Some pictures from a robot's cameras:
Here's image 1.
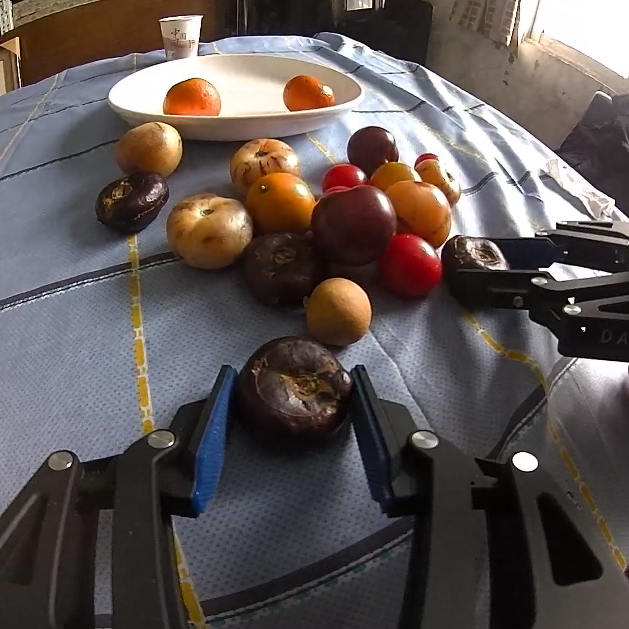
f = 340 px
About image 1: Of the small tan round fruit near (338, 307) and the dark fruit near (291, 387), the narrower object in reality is the small tan round fruit.
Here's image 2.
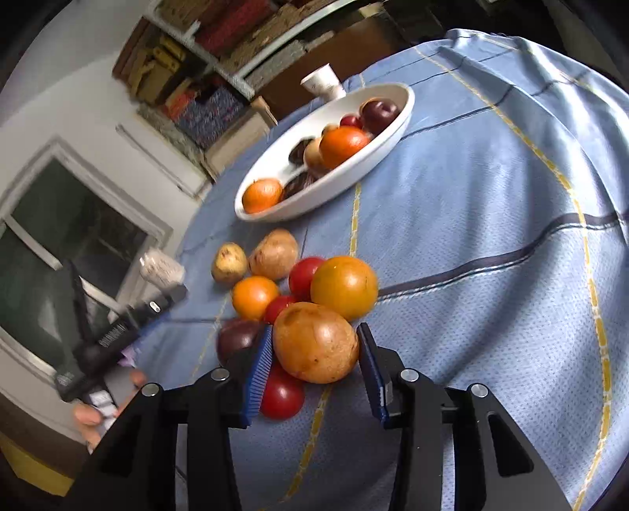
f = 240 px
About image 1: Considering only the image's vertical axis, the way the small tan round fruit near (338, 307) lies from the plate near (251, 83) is down.
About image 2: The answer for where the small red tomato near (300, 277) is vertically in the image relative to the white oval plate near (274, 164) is down.
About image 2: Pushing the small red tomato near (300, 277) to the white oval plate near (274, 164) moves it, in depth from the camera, farther
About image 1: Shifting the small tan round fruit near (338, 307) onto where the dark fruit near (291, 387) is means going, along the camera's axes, 1.9 cm left, 2.5 cm down and 2.8 cm back.
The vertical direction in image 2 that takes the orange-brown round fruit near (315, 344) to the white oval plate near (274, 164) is up.
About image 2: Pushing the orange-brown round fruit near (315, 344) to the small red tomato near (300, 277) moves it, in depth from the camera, farther
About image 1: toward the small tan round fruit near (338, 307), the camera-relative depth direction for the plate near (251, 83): closer
